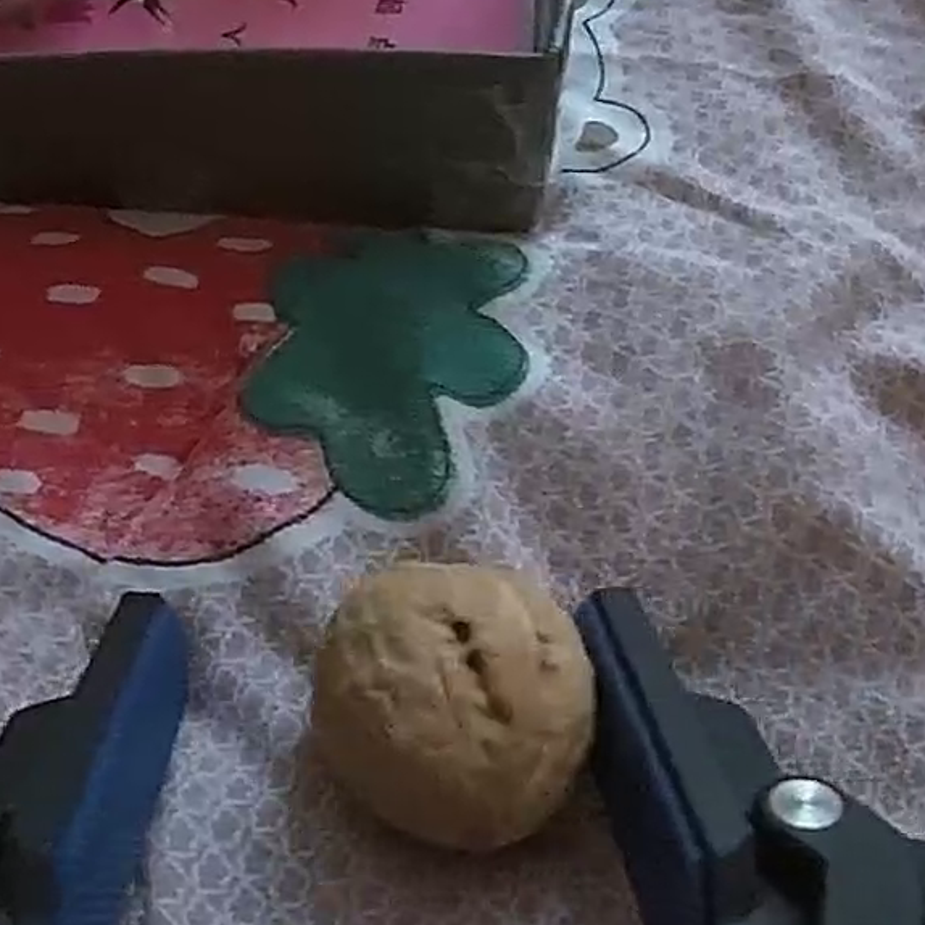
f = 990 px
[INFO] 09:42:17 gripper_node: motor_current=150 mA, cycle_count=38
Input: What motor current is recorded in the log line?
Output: 150 mA
Input: Quick one: is the tan walnut at column 453, row 706 under 1 cm wide? Return a boolean.
Output: False
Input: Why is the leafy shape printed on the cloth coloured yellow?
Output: The leafy shape printed on the cloth is green, not yellow.
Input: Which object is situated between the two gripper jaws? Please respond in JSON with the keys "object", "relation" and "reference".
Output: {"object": "round tan object", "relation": "between", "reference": "gripper jaws"}
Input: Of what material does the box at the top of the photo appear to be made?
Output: The box appears to be made of cardboard.
